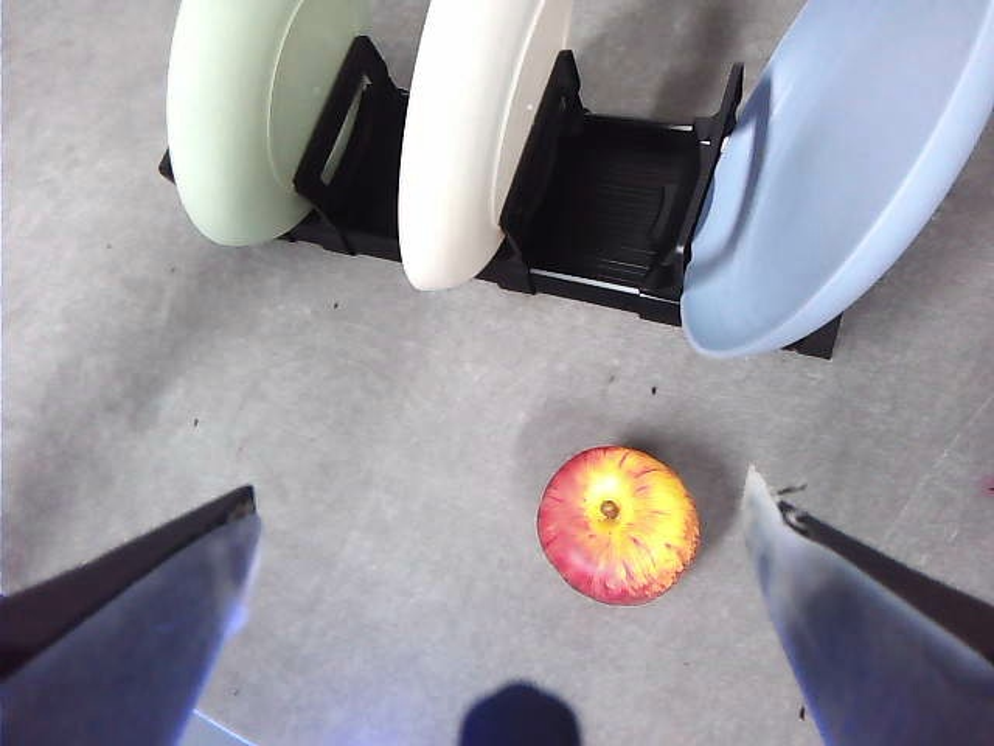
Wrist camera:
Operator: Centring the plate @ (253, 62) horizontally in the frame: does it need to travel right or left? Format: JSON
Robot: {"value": "right"}
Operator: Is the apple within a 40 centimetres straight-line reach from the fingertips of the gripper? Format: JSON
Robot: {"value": true}
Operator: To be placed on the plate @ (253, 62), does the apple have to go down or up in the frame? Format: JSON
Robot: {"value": "up"}
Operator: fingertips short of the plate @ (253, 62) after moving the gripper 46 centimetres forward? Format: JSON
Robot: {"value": false}
